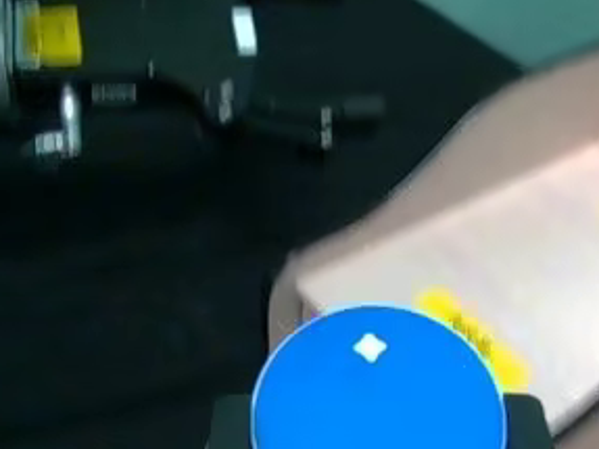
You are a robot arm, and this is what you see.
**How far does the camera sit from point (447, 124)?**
The depth is 53.7 cm.

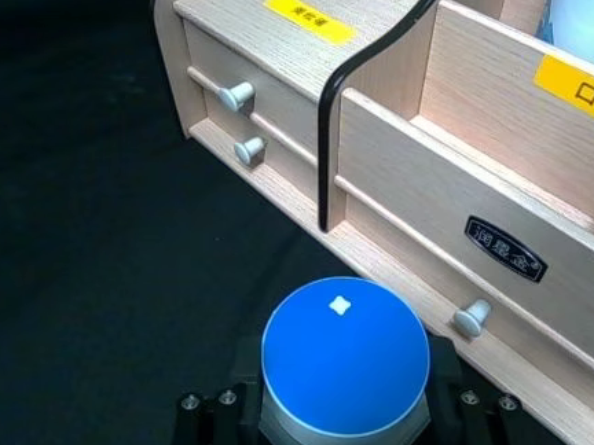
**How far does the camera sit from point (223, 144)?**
The depth is 30.2 cm.

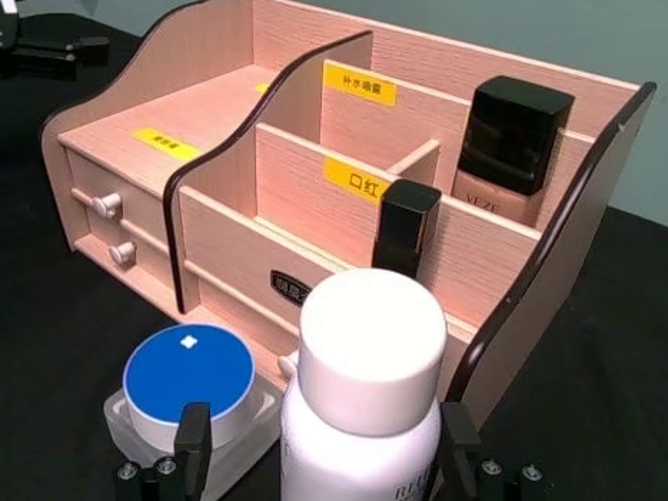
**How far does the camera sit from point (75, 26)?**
The depth is 76.6 cm.

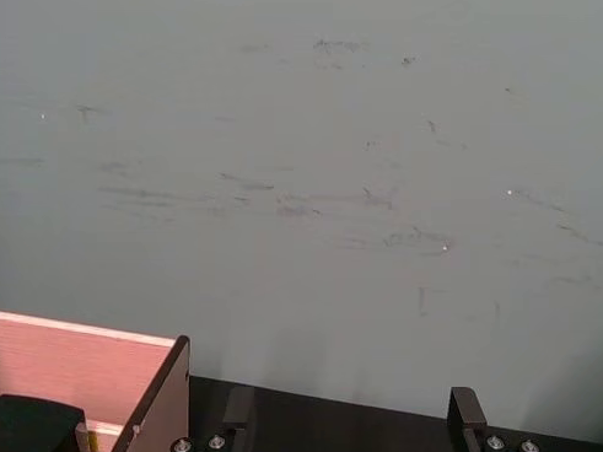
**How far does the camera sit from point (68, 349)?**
The depth is 26.5 cm.

